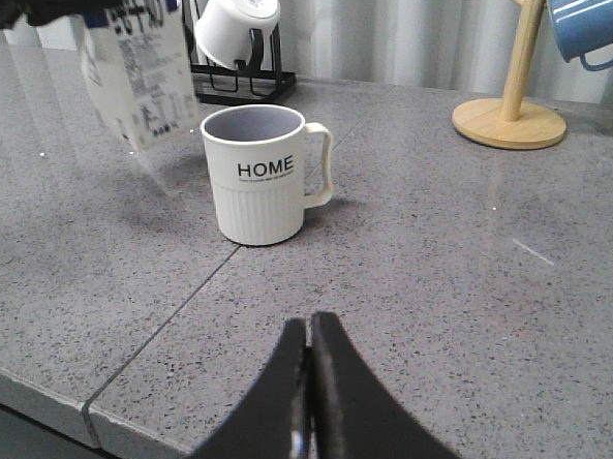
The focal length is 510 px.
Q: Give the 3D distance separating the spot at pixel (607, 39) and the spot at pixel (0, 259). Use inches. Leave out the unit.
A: 23.4
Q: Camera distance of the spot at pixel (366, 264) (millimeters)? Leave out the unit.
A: 403
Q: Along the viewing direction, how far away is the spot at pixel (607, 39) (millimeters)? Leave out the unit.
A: 506
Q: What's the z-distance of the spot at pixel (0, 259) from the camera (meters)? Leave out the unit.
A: 0.420
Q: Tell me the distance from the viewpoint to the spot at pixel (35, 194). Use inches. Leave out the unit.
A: 20.0
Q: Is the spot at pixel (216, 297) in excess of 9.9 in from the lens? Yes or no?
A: Yes.
